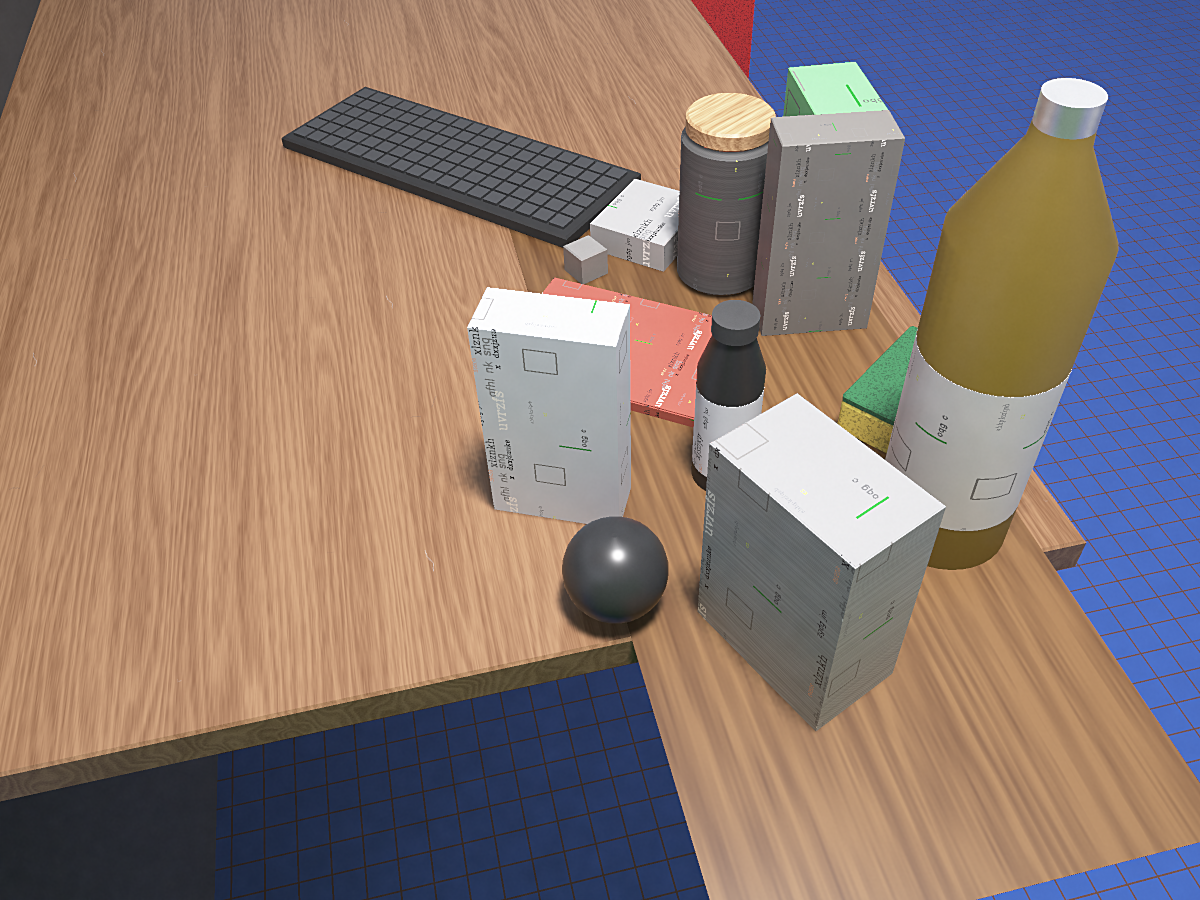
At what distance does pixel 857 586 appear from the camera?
1.679 feet

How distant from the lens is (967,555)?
676 mm

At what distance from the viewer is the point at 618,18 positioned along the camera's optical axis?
129.4 cm

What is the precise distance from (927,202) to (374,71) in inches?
66.76

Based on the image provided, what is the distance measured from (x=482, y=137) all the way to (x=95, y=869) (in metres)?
0.83

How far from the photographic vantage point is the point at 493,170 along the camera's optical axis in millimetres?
1019

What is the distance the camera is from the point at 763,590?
1.909 ft

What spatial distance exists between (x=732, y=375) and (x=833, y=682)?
7.90 inches

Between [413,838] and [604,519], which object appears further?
[413,838]

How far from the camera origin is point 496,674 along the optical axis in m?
0.65

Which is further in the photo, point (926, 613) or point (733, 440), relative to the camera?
point (926, 613)

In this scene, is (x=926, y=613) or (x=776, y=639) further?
(x=926, y=613)

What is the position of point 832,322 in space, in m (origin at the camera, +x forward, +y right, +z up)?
(0.853, 0.190, 0.104)

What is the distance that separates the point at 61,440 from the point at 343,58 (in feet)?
2.11

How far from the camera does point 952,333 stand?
568 millimetres

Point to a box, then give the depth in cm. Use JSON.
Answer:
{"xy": [812, 556], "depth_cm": 52.3}

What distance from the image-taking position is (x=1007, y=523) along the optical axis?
2.203ft

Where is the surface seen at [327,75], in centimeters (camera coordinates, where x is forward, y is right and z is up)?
(120.6, -31.5, 43.3)
